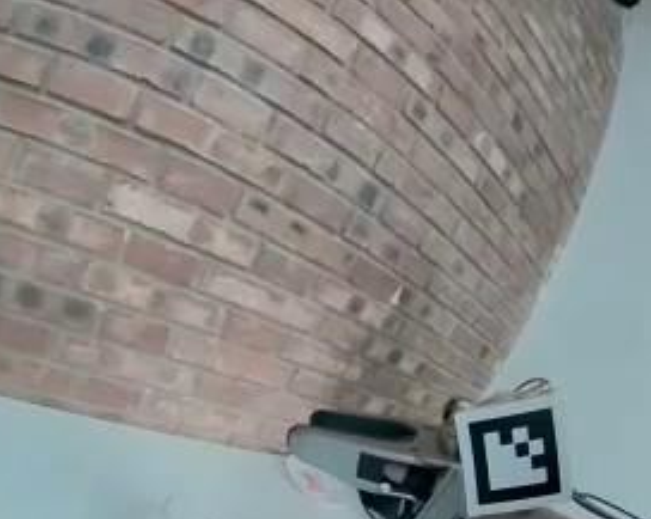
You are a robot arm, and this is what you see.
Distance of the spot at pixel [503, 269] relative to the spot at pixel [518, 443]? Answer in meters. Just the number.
0.808
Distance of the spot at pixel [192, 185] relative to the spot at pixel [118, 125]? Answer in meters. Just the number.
0.127
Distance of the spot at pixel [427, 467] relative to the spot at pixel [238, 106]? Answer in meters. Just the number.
0.490
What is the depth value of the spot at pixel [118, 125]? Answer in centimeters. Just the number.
42.8
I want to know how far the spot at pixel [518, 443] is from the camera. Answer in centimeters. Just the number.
19.6
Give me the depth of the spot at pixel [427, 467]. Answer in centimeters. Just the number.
21.3
